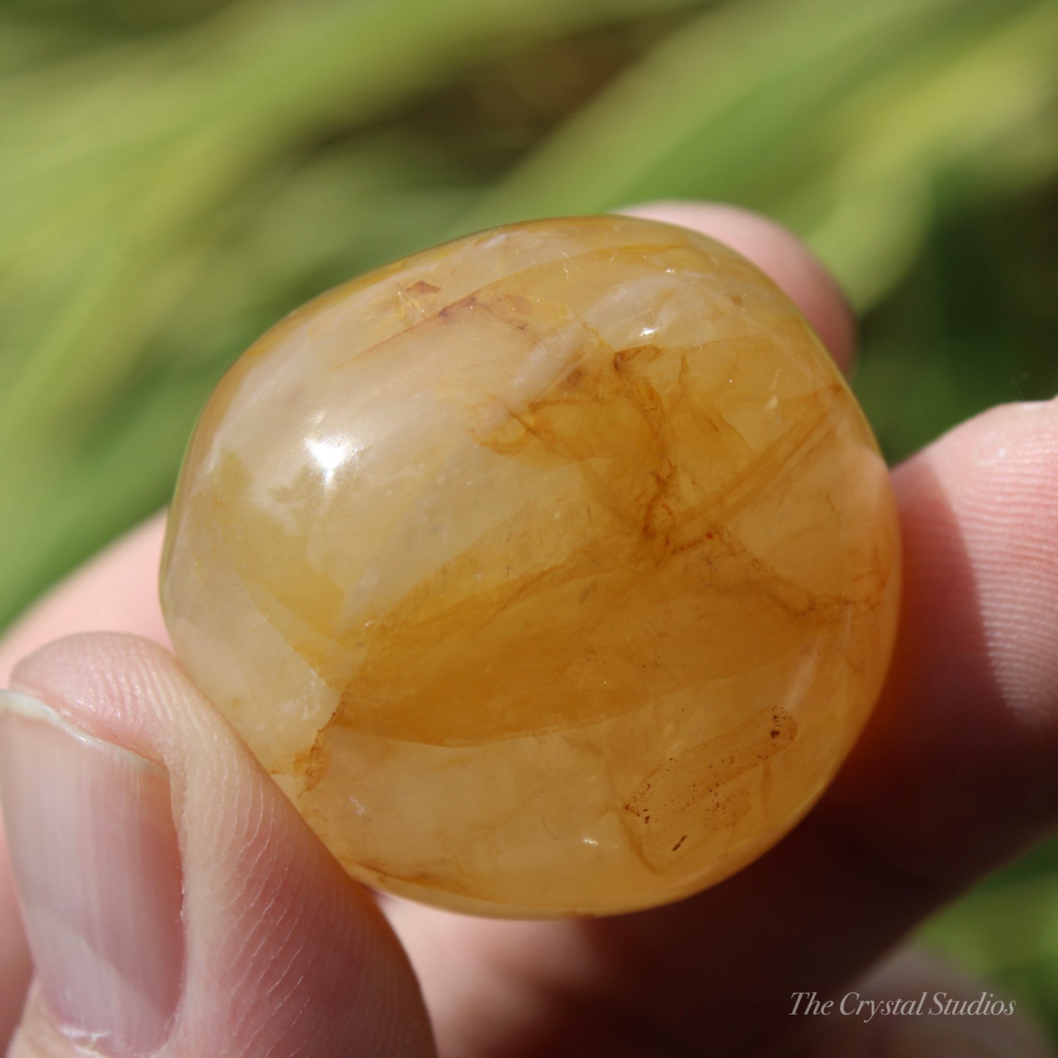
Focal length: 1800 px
breadth of the yellow quartz stone - 1.2in
